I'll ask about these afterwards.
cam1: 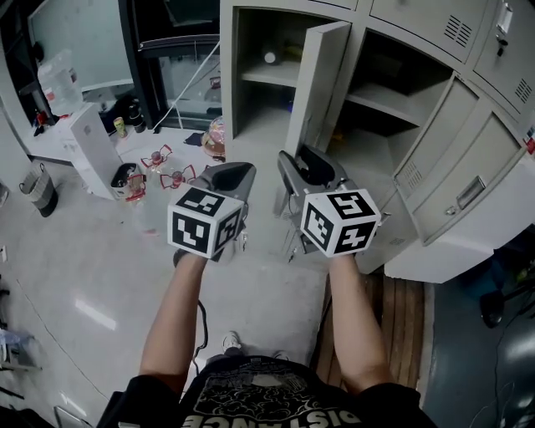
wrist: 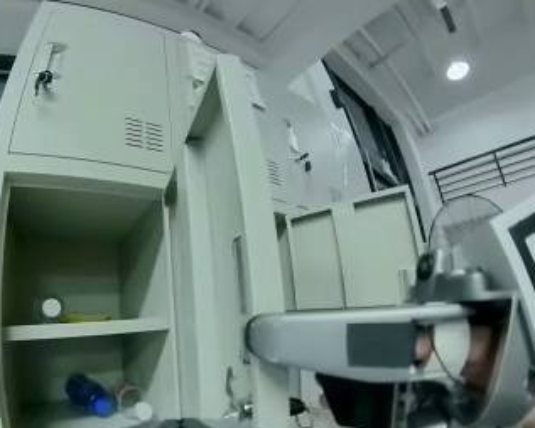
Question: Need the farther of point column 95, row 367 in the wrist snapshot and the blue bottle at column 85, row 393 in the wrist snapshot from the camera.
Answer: point column 95, row 367 in the wrist snapshot

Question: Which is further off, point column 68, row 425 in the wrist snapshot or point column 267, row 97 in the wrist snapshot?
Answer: point column 267, row 97 in the wrist snapshot

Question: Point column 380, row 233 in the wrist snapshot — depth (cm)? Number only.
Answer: 53.0

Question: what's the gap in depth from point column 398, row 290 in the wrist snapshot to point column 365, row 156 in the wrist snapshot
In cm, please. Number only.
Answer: 299.9

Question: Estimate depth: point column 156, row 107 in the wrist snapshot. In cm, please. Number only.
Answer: 45.0

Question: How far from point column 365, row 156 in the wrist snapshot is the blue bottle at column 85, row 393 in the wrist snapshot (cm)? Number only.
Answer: 369.9

